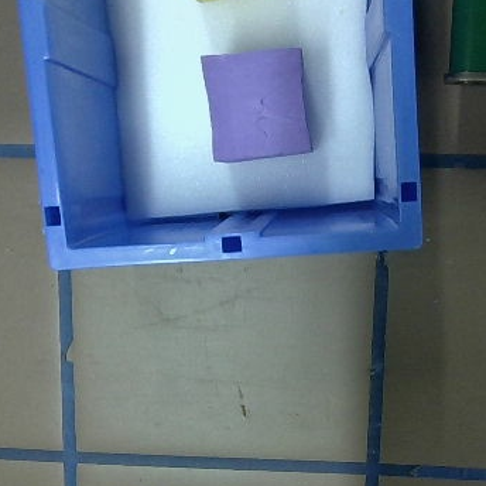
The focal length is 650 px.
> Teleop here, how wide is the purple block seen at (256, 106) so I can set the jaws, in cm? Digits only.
5.6
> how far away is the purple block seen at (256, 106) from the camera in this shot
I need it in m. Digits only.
0.383
